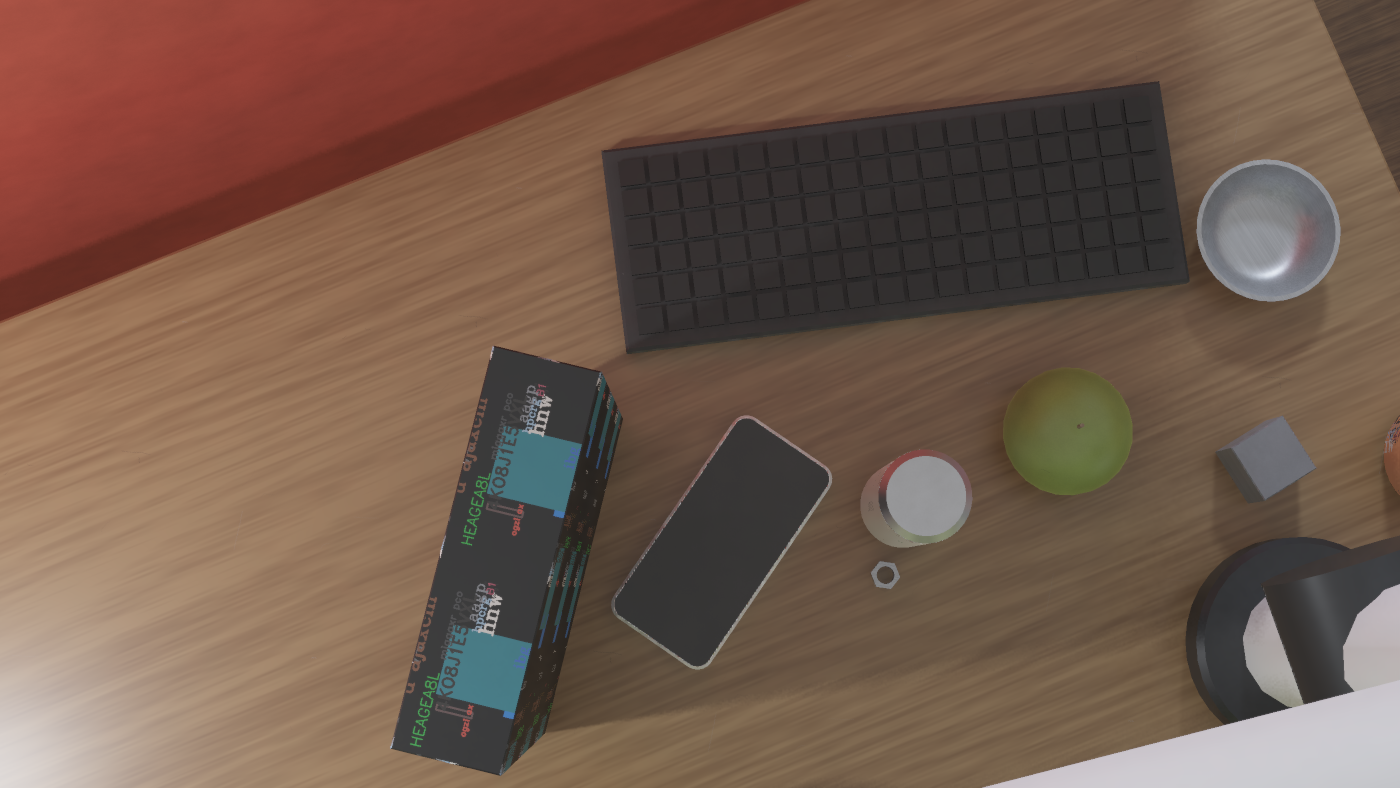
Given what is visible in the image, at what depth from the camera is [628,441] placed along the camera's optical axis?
1.245 meters

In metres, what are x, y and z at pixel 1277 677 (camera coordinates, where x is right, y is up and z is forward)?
(0.334, -0.164, 1.142)

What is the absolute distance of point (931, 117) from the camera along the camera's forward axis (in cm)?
125.1

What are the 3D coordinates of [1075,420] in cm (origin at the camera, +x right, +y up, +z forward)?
(22.4, -1.6, 117.4)

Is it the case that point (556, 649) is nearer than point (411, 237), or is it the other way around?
point (556, 649)

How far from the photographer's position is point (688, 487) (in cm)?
123.6

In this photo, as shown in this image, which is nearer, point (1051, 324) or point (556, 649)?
point (556, 649)

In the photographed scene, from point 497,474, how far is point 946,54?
47.5 cm

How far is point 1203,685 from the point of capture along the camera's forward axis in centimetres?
120.5

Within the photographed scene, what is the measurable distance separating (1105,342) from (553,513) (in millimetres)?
447

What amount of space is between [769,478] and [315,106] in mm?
391

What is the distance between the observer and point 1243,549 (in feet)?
4.028

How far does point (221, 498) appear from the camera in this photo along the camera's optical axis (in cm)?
124.2

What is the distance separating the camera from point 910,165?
1245mm

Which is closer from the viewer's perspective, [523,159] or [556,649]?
[556,649]

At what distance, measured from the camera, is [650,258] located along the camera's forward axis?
123.9cm

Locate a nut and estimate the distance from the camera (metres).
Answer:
[892, 581], 1.228 metres

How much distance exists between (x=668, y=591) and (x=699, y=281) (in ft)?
0.639

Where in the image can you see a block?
(1265, 460)
